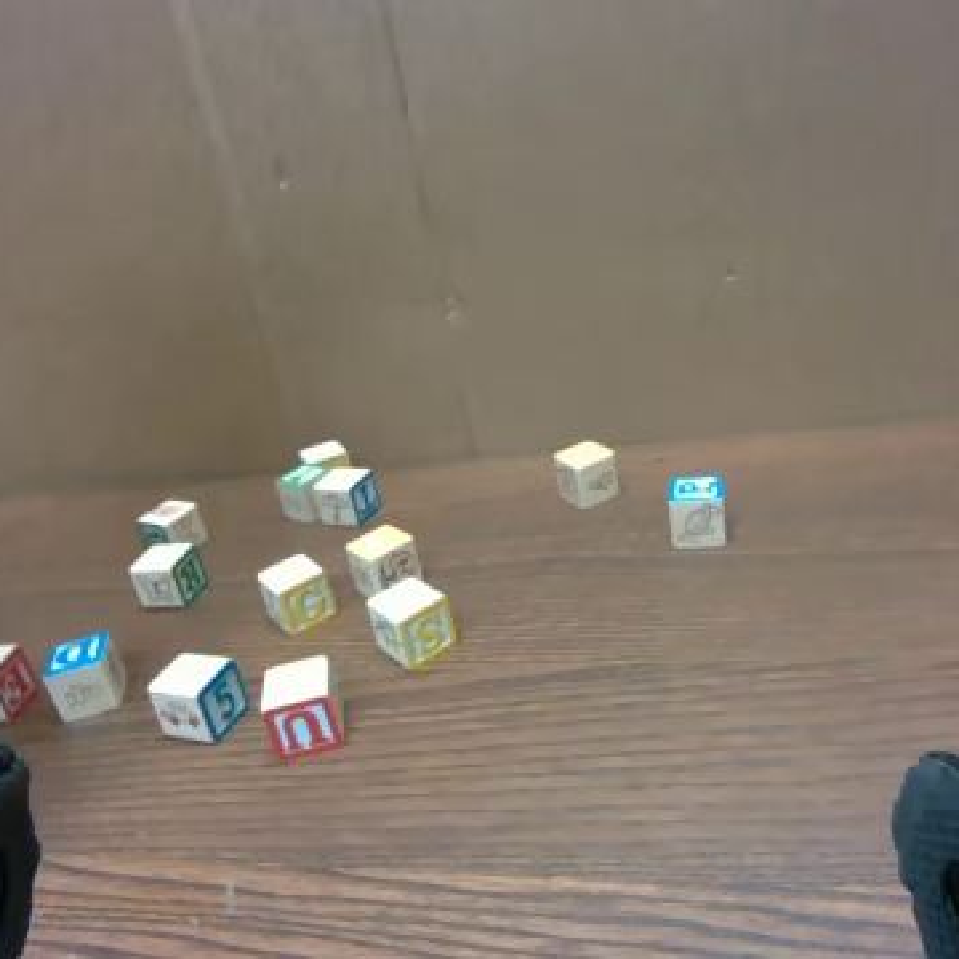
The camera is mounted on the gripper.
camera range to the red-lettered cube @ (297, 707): 37.4 centimetres
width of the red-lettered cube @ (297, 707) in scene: 3.2 centimetres
